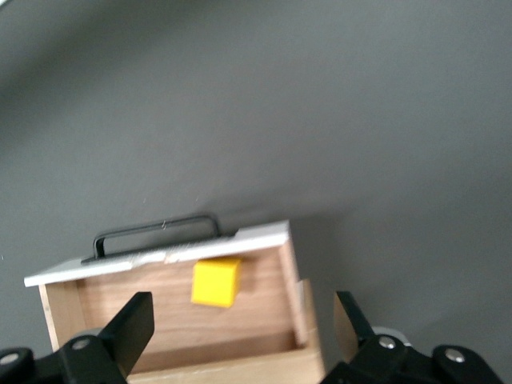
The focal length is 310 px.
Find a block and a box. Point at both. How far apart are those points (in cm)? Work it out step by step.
Block: pixel (216, 275), depth: about 36.9 cm
Box: pixel (260, 340), depth: about 41.4 cm
Difference across the image: about 11.3 cm
Depth difference = 41.4 - 36.9 = 4.5 cm
Distance = sqrt(difference across the image^2 + depth difference^2) = sqrt(11.3^2 + 4.5^2) = 12.2 cm
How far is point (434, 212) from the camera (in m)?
0.496
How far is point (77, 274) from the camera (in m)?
0.360
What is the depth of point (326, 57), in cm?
48.4
